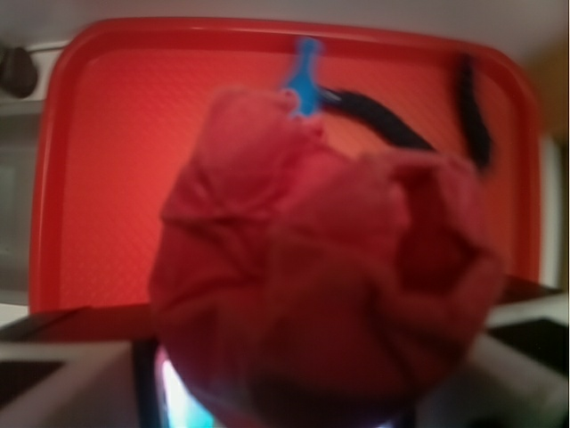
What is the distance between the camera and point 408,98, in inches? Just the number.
9.2
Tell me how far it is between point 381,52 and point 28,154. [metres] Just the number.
0.325
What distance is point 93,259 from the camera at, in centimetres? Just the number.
22.8
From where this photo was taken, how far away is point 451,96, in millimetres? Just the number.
240
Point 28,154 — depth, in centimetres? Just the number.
25.5
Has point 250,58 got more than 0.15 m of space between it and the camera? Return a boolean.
true
